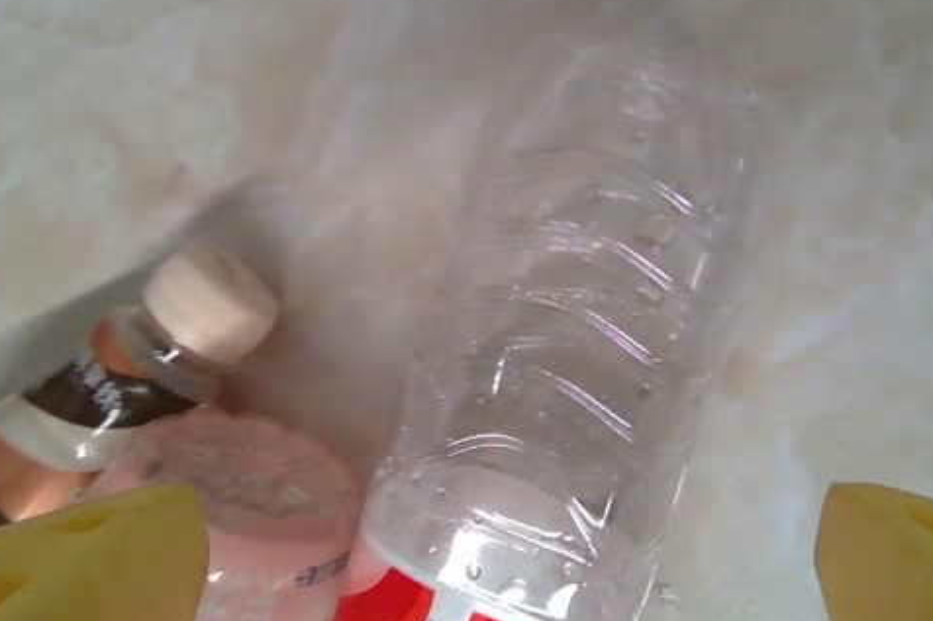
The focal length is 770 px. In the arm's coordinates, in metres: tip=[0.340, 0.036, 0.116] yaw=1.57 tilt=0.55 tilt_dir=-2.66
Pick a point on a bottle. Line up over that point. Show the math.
Bottle: pixel (540, 506)
Where the gripper would land: (624, 383)
Gap right in the image ~ -0.010 m
Gap up in the image ~ -0.017 m
Image right, in the arm's axes = (cos(yaw), sin(yaw)) = (cos(1.57), sin(1.57)) = (0.001, 1.000)
Image up, in the arm's axes = (-sin(yaw), cos(yaw)) = (-1.000, 0.001)
Move = gap right * image right + gap up * image up = -0.010 * (0.001, 1.000) + (-0.017) * (-1.000, 0.001) = (0.017, -0.010) m
Target = tip + move = (0.340, 0.036) + (0.017, -0.010) = (0.357, 0.026) m
Distance to move = sqrt(0.017**2 + (-0.010)**2) = 0.01972 m
Lined up before the move (within 0.02 m)? 0.01972 < 0.02, so yes
